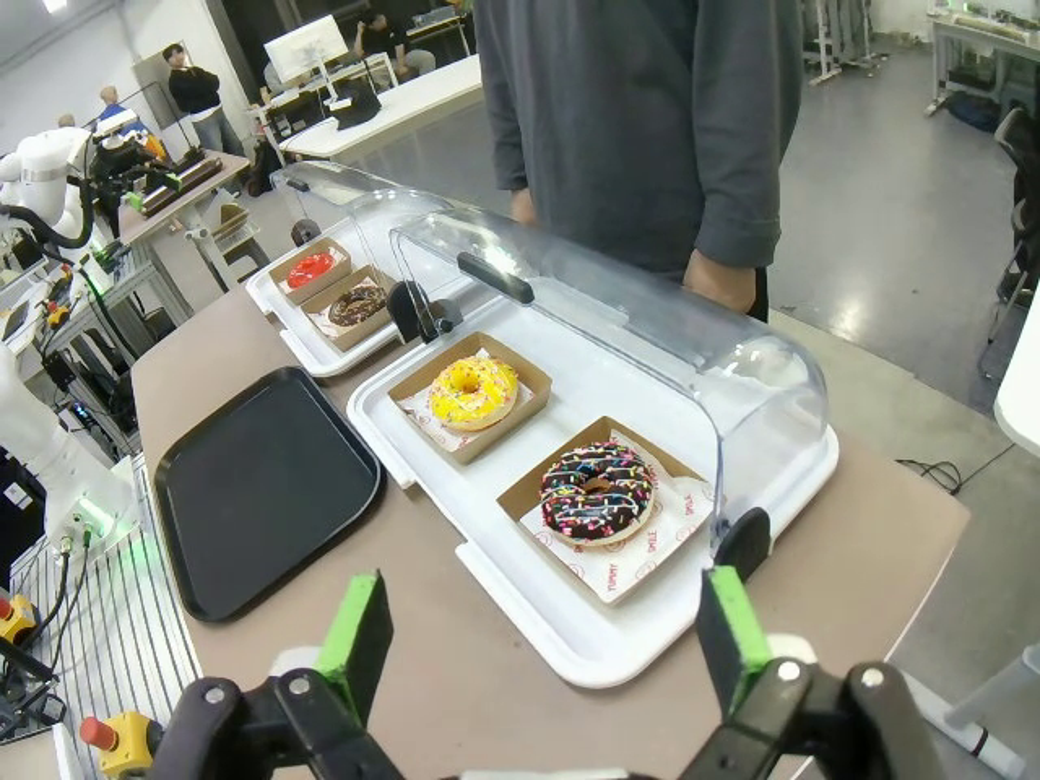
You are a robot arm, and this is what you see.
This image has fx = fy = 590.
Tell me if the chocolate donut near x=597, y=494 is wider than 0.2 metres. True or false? False
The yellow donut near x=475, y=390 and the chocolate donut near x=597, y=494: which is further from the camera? It's the yellow donut.
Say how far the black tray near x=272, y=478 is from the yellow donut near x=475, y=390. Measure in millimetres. I get 264 millimetres.
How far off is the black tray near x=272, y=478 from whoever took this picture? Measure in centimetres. Around 63.6 centimetres.
